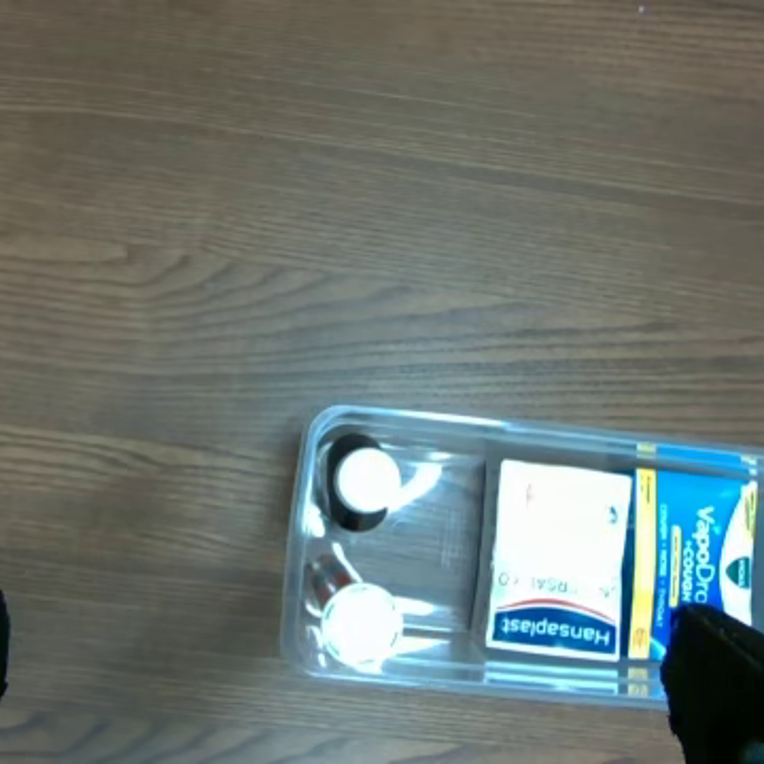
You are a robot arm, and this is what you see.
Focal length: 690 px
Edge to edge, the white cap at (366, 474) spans 30 millimetres.
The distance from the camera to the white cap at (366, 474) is 319 millimetres.
